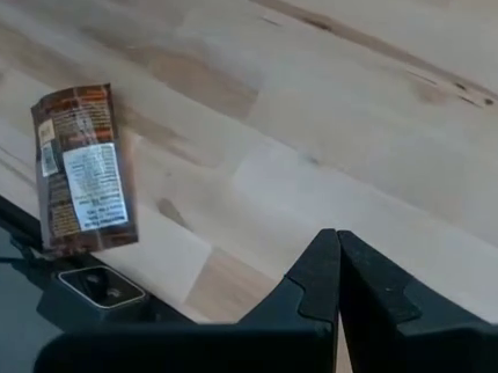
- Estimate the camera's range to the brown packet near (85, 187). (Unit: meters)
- 0.281 meters.
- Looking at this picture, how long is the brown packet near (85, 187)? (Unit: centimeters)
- Around 12.7 centimeters, longest side.
